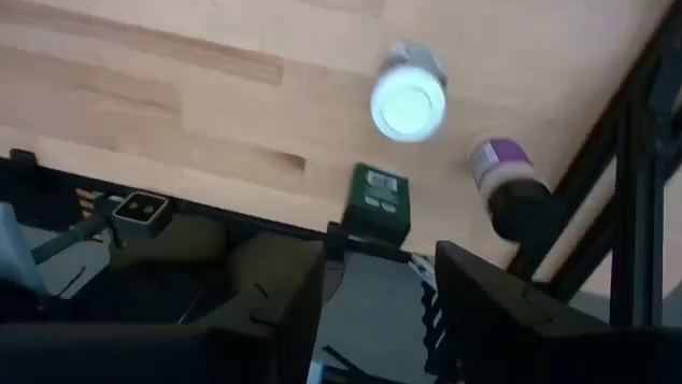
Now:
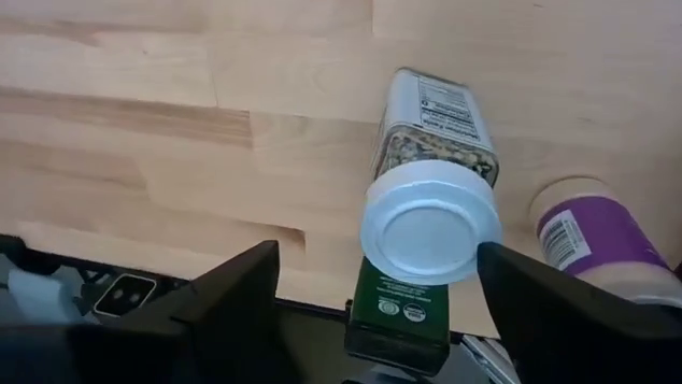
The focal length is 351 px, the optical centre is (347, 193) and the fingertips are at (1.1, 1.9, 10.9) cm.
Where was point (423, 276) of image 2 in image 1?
[401, 134]
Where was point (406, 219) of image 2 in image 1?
[399, 94]
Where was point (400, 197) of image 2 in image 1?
[398, 79]
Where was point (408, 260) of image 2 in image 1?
[395, 121]
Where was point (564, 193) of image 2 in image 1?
[486, 135]
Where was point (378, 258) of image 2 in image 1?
[379, 120]
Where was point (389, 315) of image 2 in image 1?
[373, 205]
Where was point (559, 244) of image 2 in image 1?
[482, 160]
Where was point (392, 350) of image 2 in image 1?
[373, 226]
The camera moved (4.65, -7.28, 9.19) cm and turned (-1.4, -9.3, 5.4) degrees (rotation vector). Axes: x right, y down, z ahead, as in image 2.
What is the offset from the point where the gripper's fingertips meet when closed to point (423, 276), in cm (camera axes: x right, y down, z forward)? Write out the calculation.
In image 1: (401, 134)
Lens distortion: small
With the camera's turn undone = (401, 134) rotated by (1.4, 9.3, -5.4) degrees = (455, 115)
Shift in y = 115 − 276 = -161 px
Pixels from centre = 115 − 193 = -78 px
Depth = (focal length × move down − pixels from centre × move ahead) / shift = (351 × (-7.28) − (-78) × 9.19) / (-161) = (-2555.28 − (-716.82)) / (-161) = -1838.46 / (-161) = 11.4 cm
Right of the camera = (x − centre x) × depth / focal length = (423 − 347) × 11.4 / 351 = 2.5 cm
Down from the camera = (y − centre y) × depth / focal length = (276 − 193) × 11.4 / 351 = 2.7 cm
Offset = (right, down, depth) − fingertips = (2.5, 2.7, 11.4) − (1.1, 1.9, 10.9) = (1.4, 0.8, 0.5) cm
Is that point where the fingertips would close? yes
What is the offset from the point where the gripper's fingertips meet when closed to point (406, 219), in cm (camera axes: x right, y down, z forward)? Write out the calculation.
In image 1: (399, 94)
Lens distortion: small
With the camera's turn undone = (399, 94) rotated by (1.4, 9.3, -5.4) degrees = (449, 73)
Shift in y = 73 − 219 = -146 px
Pixels from centre = 73 − 193 = -120 px
Depth = (focal length × move down − pixels from centre × move ahead) / shift = (351 × (-7.28) − (-120) × 9.19) / (-146) = (-2555.28 − (-1102.8)) / (-146) = -1452.48 / (-146) = 9.9 cm
Right of the camera = (x − centre x) × depth / focal length = (406 − 347) × 9.9 / 351 = 1.7 cm
Down from the camera = (y − centre y) × depth / focal length = (219 − 193) × 9.9 / 351 = 0.7 cm
Offset = (right, down, depth) − fingertips = (1.7, 0.7, 9.9) − (1.1, 1.9, 10.9) = (0.6, -1.2, -1.0) cm
Is that point where the fingertips would close? maybe
